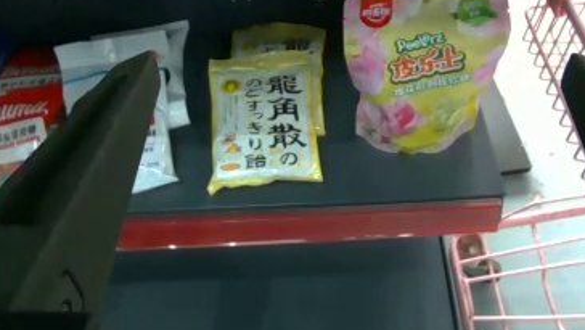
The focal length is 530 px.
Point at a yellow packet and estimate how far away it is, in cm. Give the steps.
Location: (261, 87)
Opposite edges: (213, 126), (310, 116)
Size in the image = sqrt((310 - 213)^2 + (126 - 116)^2) = 98 px
Physical size: about 12.1 cm
Distance from the camera = focal length * physical size / size in the image = 530 * 12.1 / 98 = 65.4 cm
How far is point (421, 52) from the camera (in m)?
0.553
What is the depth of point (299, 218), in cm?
60.5
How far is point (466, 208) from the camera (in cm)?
61.3
